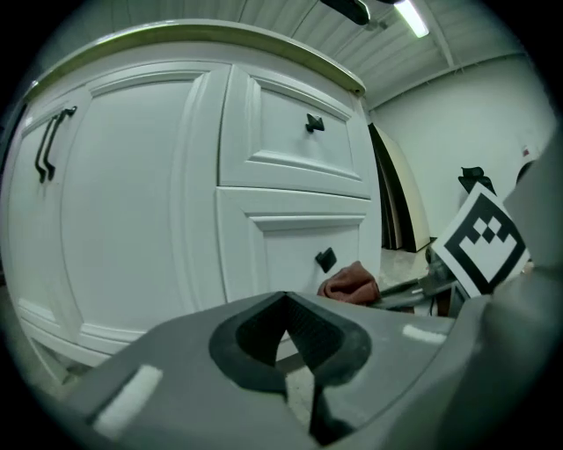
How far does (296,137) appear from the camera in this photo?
185mm

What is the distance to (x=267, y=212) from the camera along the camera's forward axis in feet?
0.51

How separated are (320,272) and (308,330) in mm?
131

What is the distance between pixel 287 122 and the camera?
0.583 ft

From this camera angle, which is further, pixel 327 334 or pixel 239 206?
pixel 239 206

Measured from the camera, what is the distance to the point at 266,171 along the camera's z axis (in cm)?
15.8

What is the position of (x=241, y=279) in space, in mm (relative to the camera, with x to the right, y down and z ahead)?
(-47, 64, 143)

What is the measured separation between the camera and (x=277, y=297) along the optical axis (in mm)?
96

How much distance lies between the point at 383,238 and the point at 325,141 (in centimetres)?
179.7

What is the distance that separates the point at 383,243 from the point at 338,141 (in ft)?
5.85

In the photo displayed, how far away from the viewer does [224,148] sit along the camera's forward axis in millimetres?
136

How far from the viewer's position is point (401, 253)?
1163mm

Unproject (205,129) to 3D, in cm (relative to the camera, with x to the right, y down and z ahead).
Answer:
(-9.2, -11.5, 12.5)

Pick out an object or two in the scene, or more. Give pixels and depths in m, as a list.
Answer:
- knob (325, 259): 0.185 m
- cloth (349, 284): 0.142 m

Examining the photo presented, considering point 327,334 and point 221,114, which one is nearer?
point 327,334

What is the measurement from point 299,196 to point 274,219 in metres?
0.05

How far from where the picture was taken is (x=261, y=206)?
0.497 ft

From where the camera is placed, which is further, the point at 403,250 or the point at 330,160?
the point at 403,250
